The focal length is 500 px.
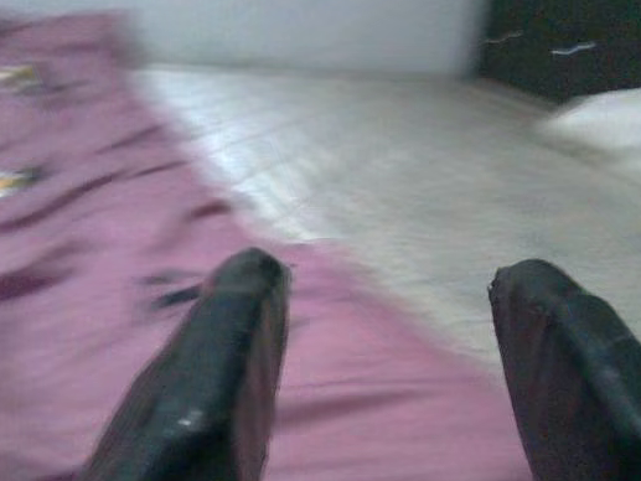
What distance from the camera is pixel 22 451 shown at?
230 mm

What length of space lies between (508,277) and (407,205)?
544 mm

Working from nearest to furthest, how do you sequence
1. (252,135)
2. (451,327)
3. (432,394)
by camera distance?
(432,394)
(451,327)
(252,135)

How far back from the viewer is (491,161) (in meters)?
0.856

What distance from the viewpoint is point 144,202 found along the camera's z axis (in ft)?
1.557

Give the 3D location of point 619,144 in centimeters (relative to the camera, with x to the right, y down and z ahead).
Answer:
(52.6, -16.9, 86.3)

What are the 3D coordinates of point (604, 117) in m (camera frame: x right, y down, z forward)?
(0.519, -0.225, 0.898)

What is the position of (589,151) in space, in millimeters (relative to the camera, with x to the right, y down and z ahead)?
(501, -165, 915)

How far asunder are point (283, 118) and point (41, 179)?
0.488m

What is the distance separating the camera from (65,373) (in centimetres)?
27.5

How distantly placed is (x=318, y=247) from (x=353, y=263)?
4.4 centimetres

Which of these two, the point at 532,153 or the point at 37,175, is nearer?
the point at 37,175

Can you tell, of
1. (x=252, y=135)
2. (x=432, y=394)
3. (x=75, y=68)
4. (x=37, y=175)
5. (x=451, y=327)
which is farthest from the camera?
(x=75, y=68)

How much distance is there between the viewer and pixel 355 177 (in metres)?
0.696

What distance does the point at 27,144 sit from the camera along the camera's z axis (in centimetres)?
62.3

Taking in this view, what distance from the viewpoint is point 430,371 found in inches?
13.67

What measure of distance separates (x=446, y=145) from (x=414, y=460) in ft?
2.360

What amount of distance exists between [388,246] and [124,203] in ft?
0.844

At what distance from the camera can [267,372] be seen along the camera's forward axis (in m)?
0.076

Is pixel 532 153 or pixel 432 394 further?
pixel 532 153

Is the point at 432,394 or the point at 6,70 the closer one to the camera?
the point at 432,394

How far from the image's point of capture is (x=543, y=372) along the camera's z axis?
0.243 ft
